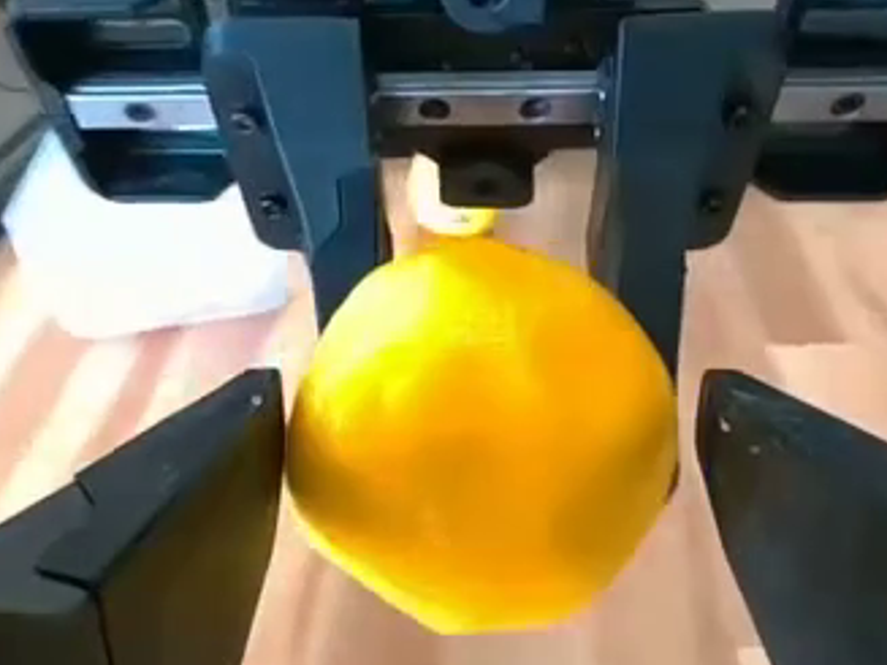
Exceeds 20 mm in width: the yellow lemon located at [481, 457]?
Answer:
yep
The yellow lemon located at [481, 457] — depth in millimetres?
Answer:
93
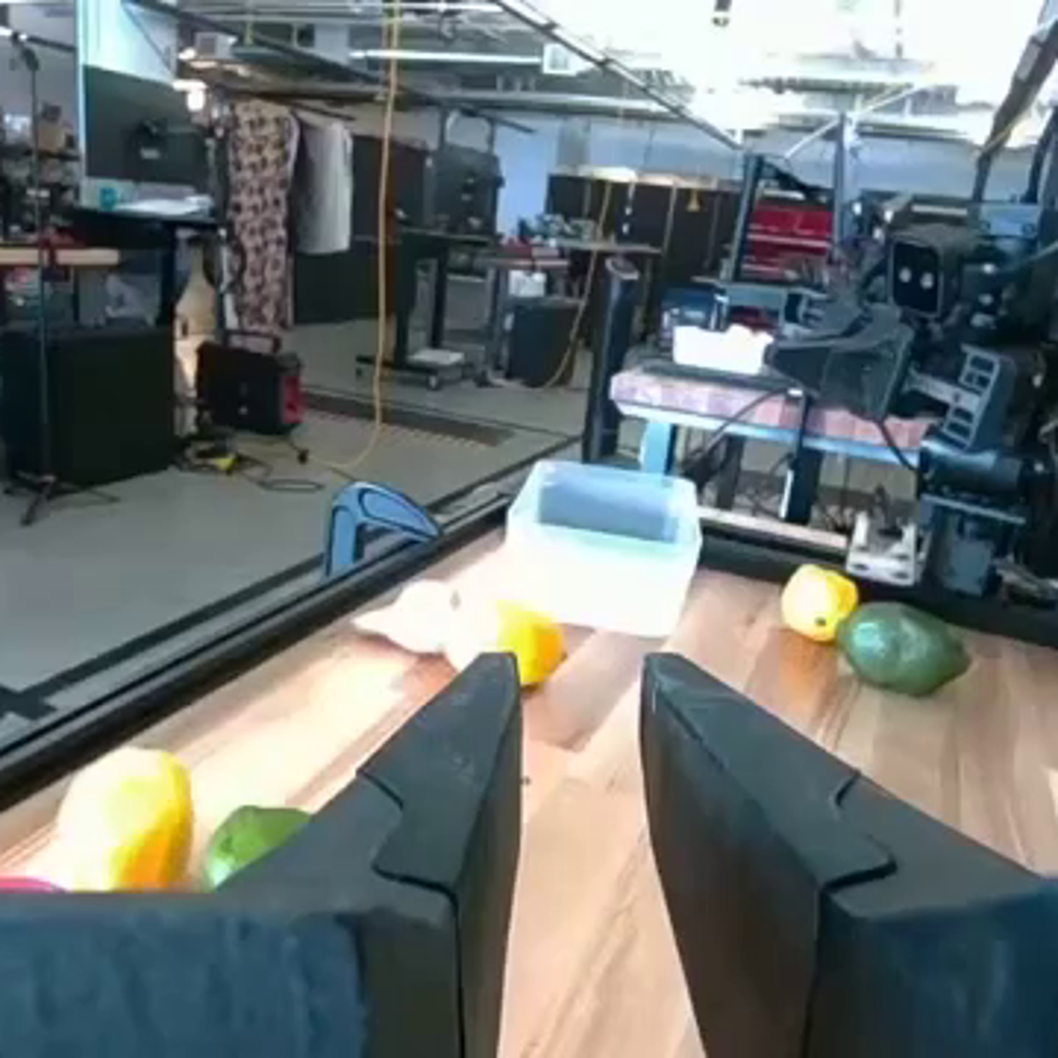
Exceeds 30 mm in width: the green fruit located at [903, 650]?
Answer:
yep
The yellow lemon located at [821, 592] — depth in millimetres?
Answer:
631
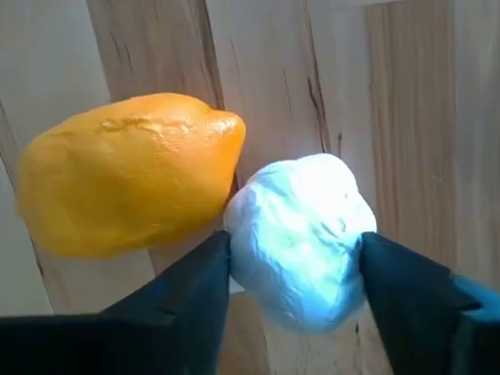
Exceeds 90 mm in width: the yellow-orange lemon located at [125, 172]?
Answer:
nope
The white bulb located at [299, 217] — depth in millimetres?
Answer:
99
